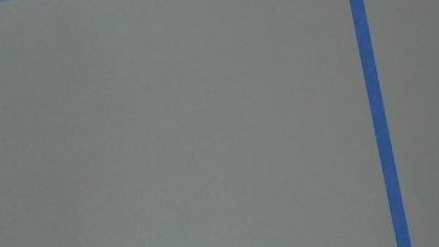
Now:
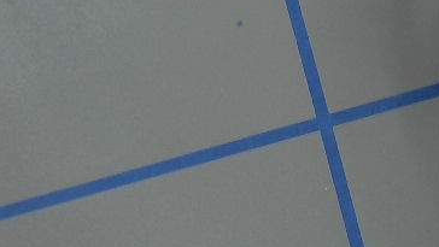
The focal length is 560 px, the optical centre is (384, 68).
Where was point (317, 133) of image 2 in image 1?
out of view
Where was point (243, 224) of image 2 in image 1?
[248, 24]
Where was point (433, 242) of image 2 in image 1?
out of view
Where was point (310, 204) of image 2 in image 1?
[321, 8]
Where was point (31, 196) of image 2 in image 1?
out of view
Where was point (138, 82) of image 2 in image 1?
out of view
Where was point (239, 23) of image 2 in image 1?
out of view
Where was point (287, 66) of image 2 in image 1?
out of view
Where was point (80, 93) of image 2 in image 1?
out of view
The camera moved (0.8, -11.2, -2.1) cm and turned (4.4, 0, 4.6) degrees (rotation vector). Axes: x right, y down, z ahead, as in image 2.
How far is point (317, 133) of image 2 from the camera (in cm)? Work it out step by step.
In image 1: out of view, so can't triangulate
Depth: about 43.1 cm
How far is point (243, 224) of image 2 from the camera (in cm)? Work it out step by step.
In image 1: (248, 24)
Lens distortion: small
Corrected for the turn = (248, 24) rotated by (-4.4, 0, -4.6) degrees = (247, 78)
Disparity in y = 78 - 224 = -146 px
Pixels from centre = 78 - 68 = 10 px
Depth = (focal length * move down - pixels from centre * move ahead) / disparity = (560 * (-11.2) - 10 * (-2.1)) / (-146) = (-6272 - (-21)) / (-146) = -6251 / (-146) = 42.8 cm
